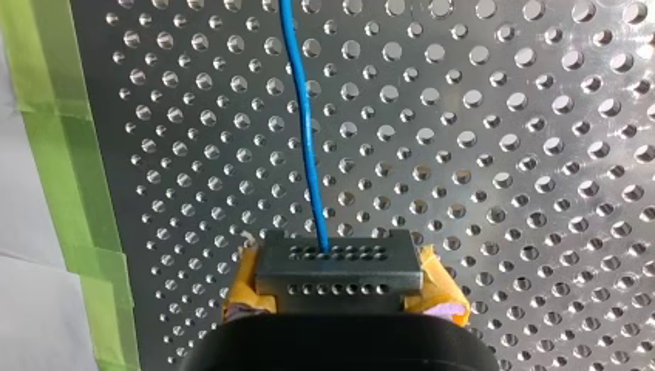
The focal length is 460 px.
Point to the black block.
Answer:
(337, 258)

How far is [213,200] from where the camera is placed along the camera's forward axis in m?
0.283

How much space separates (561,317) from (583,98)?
12.4 cm

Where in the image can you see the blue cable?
[306,139]

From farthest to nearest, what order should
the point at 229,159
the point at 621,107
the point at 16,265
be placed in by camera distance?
the point at 16,265 → the point at 229,159 → the point at 621,107

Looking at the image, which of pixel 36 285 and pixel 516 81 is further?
pixel 36 285

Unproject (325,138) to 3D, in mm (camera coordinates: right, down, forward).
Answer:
(-2, -32, 250)

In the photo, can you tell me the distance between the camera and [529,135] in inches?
8.86

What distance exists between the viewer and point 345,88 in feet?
0.781

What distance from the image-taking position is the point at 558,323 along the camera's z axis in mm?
265

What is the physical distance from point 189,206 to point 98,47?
4.04 inches

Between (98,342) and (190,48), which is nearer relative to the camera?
(190,48)

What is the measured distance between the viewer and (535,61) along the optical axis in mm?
211

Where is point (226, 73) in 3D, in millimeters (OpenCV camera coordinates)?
(-55, -66, 247)

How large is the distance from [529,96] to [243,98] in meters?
0.143

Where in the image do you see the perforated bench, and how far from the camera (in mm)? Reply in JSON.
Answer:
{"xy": [502, 155], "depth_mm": 232}

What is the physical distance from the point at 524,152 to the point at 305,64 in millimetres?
117

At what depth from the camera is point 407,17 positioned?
215 millimetres

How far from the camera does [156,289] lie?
32.7 cm

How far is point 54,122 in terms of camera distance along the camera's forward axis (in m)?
0.286
